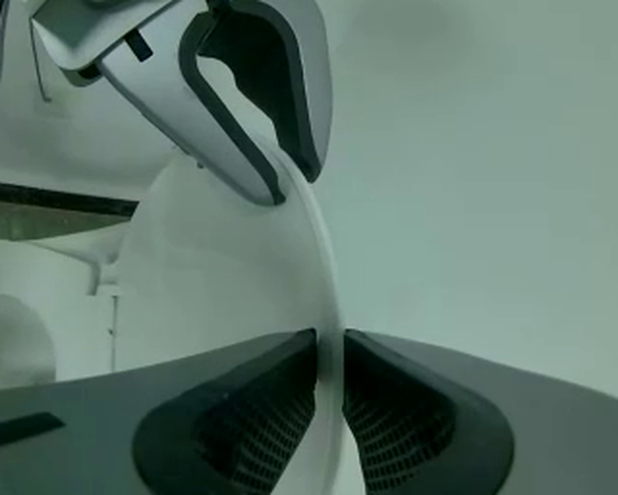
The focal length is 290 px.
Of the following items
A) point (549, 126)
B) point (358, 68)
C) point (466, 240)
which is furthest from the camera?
point (358, 68)

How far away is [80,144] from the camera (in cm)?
61.9

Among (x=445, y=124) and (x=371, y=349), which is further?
(x=445, y=124)

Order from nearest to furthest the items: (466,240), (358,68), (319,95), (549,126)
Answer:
1. (319,95)
2. (549,126)
3. (466,240)
4. (358,68)

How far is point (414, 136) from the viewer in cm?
44.8

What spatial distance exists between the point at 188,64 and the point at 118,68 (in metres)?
0.027

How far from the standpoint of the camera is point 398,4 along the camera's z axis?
44.5 centimetres

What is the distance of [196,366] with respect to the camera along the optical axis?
8.0 centimetres

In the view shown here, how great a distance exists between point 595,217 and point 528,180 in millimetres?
95

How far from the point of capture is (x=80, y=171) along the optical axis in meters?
0.694

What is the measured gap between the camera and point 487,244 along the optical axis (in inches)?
13.92

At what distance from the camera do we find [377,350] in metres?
0.100

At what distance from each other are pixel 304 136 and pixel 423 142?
37.2cm

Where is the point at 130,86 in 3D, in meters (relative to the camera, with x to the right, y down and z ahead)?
(-0.069, -0.057, 0.091)

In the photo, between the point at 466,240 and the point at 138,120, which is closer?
the point at 466,240

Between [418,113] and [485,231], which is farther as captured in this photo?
[418,113]

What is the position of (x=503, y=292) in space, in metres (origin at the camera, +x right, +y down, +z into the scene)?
(0.248, 0.067, 0.336)

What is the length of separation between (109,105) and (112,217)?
416mm

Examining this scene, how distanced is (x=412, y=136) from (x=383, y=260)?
22.2cm

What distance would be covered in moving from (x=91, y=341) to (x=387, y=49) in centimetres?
70.7

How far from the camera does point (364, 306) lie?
540 millimetres

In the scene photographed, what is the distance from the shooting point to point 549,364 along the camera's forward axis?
0.283 metres

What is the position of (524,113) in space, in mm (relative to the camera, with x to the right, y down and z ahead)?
(284, -168, 298)
